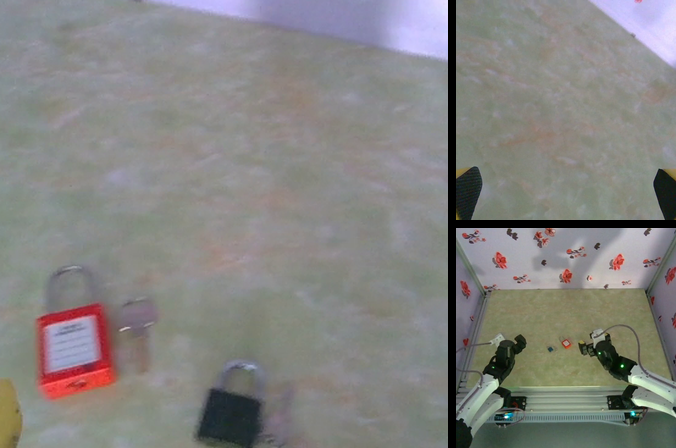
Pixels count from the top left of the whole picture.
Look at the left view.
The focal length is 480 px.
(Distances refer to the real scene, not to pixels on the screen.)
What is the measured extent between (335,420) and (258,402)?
0.152 ft

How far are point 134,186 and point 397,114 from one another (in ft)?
0.875

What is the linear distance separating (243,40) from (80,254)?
0.337 m

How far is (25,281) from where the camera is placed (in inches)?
13.08

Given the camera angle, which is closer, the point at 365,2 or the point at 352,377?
the point at 352,377

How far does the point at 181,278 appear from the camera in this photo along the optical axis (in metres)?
0.334

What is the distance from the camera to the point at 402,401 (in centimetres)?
27.7

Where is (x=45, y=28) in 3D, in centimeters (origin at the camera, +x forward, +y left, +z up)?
(56.3, 21.0, 23.1)

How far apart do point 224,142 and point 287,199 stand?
0.088 meters

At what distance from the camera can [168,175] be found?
1.316 ft

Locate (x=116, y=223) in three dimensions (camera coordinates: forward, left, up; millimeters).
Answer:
(367, 82, 1)

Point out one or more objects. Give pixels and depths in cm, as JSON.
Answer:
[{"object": "red padlock", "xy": [74, 347], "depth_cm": 27.8}, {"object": "black padlock", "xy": [231, 414], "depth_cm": 26.2}]

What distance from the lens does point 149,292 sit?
32.6 centimetres

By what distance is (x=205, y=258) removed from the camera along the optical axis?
34.5 cm

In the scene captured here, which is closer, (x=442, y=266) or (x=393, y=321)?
(x=393, y=321)

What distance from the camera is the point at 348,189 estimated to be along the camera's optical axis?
392 mm

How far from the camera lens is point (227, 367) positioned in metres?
0.290
